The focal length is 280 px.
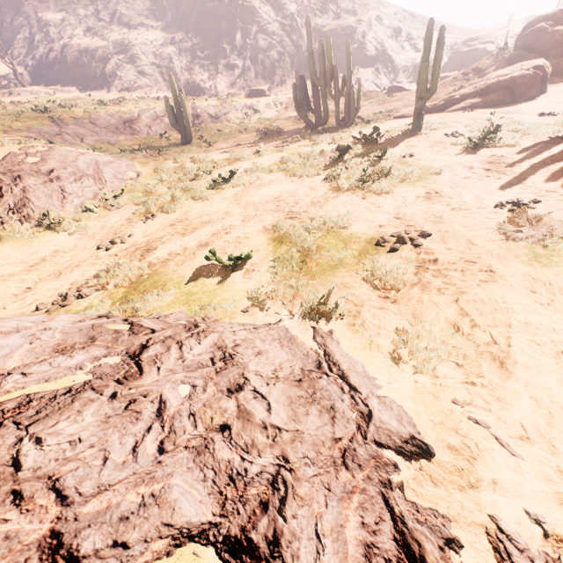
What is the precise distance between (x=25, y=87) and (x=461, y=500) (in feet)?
207

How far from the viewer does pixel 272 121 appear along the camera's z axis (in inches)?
996

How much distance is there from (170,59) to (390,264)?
55.9m

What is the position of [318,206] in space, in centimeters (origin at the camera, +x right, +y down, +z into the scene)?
(85, -175, 654)

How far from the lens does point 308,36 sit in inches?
653

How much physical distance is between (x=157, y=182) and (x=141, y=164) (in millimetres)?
3631

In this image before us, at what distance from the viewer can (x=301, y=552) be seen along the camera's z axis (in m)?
0.92

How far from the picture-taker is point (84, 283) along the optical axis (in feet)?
16.8

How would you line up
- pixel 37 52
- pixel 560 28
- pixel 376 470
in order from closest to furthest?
pixel 376 470
pixel 560 28
pixel 37 52

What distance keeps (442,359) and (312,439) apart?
1.53m

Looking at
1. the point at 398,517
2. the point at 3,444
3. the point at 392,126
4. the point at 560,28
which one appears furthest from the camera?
the point at 560,28

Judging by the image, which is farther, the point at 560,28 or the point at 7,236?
the point at 560,28

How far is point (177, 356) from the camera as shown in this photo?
5.70ft

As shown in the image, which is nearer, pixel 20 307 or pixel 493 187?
pixel 20 307

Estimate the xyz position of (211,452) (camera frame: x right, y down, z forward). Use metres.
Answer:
(-0.28, 0.69, 1.14)

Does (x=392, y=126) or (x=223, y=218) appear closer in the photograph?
(x=223, y=218)

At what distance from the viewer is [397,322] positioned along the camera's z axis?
3016 millimetres

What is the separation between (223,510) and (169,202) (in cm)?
928

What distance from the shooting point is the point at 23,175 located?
9.17m

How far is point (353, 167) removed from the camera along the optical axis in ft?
28.5

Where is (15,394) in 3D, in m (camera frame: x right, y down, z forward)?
(-1.08, 0.46, 1.14)

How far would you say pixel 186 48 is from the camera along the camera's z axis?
45.5 m

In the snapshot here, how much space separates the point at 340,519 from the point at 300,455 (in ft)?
0.91
